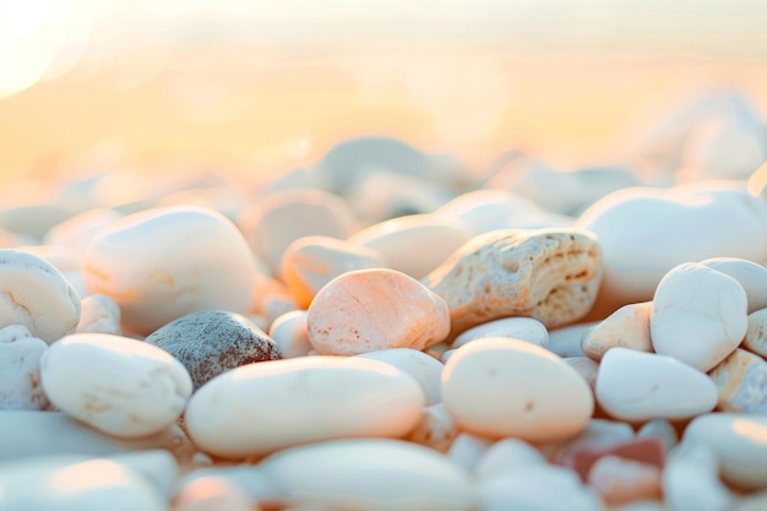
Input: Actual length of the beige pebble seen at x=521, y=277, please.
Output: 0.048m.
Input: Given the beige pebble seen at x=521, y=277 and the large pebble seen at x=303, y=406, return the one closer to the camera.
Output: The large pebble.
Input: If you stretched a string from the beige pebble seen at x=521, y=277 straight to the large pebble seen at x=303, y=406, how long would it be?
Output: 0.097m.
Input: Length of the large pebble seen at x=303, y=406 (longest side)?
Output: 0.051m.
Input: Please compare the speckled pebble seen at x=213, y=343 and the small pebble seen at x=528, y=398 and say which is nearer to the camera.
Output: The small pebble.
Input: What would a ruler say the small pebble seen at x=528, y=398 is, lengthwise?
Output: 0.033m.
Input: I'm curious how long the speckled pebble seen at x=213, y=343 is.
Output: 0.032m.
